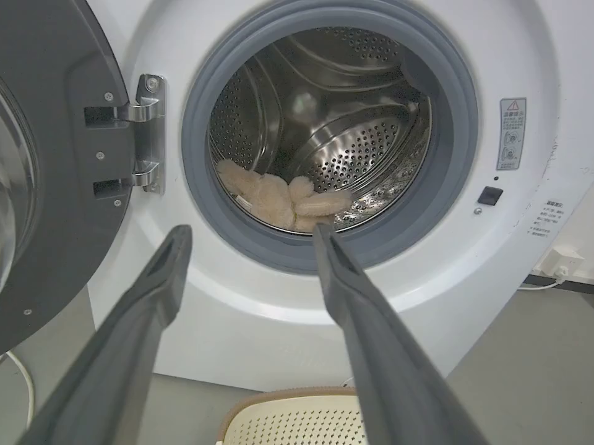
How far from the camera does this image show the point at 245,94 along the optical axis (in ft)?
2.173

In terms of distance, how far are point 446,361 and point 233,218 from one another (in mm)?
417

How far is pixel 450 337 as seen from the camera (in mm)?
491

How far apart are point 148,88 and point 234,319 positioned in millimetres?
344

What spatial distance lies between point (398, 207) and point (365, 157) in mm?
347

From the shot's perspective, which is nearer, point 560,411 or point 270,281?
point 270,281

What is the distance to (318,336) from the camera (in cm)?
48.4

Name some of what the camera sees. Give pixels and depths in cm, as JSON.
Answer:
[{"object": "basket", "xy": [296, 417], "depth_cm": 48.3}]

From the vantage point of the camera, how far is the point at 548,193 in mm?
370

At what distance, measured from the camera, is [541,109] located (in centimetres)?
33.6

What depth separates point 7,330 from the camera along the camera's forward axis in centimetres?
28.3

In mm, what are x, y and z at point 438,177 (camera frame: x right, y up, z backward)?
(169, 55, -389)

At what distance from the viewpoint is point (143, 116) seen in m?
0.295

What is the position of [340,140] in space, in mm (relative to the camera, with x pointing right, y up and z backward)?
(99, 199, -751)

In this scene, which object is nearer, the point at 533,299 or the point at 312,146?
the point at 312,146

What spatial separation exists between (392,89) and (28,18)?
675mm

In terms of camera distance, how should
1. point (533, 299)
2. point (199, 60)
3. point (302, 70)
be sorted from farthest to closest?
point (533, 299)
point (302, 70)
point (199, 60)

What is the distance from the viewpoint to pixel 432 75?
337 millimetres
